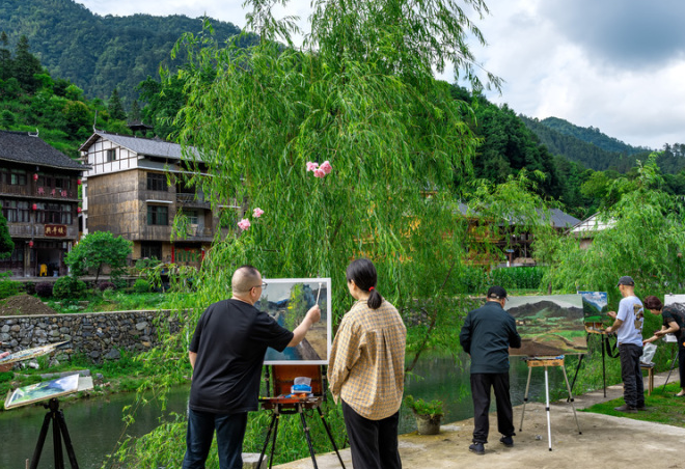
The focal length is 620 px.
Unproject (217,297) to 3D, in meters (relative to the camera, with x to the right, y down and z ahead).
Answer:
(-1.19, 0.60, 5.96)

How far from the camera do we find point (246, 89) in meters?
6.38

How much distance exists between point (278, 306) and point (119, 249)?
21.1 meters

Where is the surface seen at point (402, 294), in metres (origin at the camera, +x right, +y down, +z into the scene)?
(0.59, 0.59, 6.18)

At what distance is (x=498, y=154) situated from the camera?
1741 inches

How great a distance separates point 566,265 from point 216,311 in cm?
938

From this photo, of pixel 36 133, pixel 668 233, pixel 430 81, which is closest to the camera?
pixel 430 81

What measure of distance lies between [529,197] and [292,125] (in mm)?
5505

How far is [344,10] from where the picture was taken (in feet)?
22.7

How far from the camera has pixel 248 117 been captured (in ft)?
20.7

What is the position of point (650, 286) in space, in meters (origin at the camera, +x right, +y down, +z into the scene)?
(5.61, 0.95, 11.26)

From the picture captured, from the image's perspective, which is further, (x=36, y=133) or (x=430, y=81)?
(x=36, y=133)

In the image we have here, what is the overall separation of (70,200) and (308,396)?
3070 centimetres

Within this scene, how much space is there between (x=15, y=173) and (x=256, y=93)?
90.6 ft

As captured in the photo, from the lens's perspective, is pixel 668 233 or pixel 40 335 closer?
pixel 668 233

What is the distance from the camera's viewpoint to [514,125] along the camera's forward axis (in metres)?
47.6

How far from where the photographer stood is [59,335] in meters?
17.6

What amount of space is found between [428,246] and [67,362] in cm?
1412

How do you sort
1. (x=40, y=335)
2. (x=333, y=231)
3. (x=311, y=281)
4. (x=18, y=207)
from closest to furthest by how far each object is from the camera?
1. (x=311, y=281)
2. (x=333, y=231)
3. (x=40, y=335)
4. (x=18, y=207)

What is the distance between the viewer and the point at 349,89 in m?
6.02

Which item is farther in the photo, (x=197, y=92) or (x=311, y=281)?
(x=197, y=92)

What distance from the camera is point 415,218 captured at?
21.3 ft

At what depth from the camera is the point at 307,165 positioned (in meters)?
5.43
